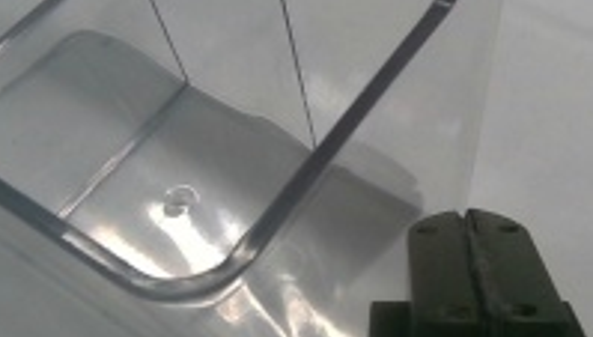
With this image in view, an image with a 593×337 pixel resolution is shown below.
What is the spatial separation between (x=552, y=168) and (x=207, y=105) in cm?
9.0

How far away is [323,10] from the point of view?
0.190 m

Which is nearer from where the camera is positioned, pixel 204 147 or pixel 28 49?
pixel 204 147

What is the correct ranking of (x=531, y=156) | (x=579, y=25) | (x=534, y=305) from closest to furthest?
1. (x=534, y=305)
2. (x=531, y=156)
3. (x=579, y=25)

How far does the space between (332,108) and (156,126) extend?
45 mm

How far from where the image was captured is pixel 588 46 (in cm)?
17.0

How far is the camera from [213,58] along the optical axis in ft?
0.609

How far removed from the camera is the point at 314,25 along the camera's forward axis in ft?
0.615

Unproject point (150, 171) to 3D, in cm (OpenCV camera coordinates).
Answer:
(-3.5, 0.1, 16.7)

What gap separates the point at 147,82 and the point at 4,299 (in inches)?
2.55

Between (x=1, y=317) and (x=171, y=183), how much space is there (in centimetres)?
4.7

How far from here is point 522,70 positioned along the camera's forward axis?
0.168 metres

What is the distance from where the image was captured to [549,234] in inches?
5.58

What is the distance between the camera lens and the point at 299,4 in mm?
193

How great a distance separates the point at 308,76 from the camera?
178mm

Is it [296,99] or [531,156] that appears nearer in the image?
[531,156]

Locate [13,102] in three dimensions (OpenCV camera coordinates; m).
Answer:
(-0.072, -0.016, 0.185)

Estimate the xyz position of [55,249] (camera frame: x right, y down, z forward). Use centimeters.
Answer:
(-5.5, 1.9, 15.9)

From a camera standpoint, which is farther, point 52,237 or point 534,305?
point 52,237

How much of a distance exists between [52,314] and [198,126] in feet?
0.184

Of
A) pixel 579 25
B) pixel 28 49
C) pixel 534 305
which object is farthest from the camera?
pixel 28 49

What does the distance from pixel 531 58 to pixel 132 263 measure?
0.373 ft

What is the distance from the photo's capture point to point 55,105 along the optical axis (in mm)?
183
